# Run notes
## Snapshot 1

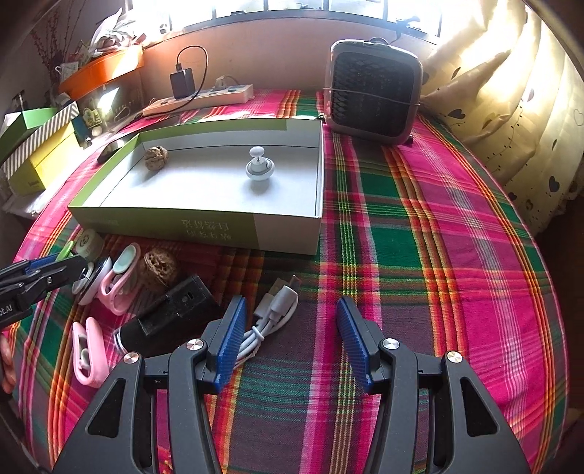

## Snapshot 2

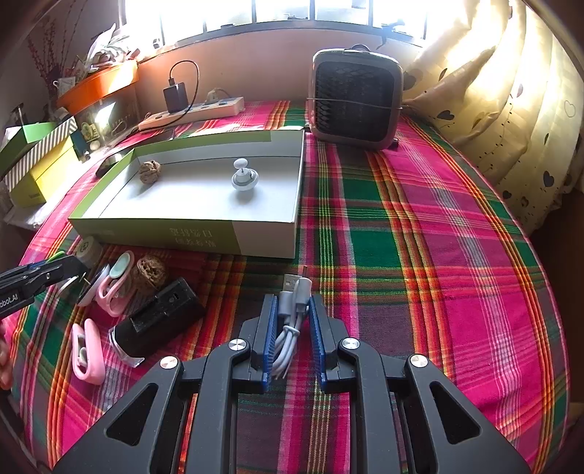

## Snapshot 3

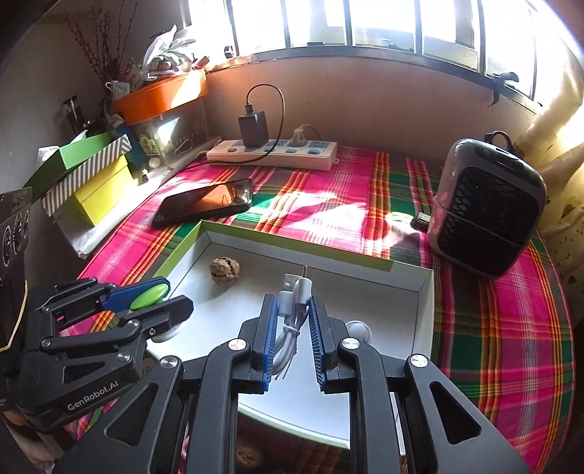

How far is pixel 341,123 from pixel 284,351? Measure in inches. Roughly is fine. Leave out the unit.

18

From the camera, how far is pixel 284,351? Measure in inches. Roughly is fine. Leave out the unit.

4

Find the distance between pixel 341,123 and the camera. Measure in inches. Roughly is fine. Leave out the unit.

17

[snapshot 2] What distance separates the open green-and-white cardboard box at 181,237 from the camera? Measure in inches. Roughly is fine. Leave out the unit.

6

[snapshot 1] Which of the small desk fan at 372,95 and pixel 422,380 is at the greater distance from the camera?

small desk fan at 372,95

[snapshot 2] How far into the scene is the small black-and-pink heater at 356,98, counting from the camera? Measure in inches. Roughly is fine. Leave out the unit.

8

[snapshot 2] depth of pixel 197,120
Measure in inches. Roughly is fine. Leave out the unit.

15

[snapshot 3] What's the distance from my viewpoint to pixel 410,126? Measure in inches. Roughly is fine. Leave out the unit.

14

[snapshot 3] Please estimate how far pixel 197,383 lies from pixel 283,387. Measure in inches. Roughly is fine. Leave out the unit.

4

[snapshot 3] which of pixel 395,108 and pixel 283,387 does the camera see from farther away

pixel 395,108

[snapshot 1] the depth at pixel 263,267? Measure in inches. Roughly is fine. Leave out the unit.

6

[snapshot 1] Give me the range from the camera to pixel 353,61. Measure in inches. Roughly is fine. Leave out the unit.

7

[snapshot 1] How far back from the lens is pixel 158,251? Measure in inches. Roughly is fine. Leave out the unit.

5

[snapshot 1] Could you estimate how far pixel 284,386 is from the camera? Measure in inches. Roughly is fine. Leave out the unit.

4

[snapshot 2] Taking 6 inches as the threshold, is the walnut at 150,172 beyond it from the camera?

Yes.

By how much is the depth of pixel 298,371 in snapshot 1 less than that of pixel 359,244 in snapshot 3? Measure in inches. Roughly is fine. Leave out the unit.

5

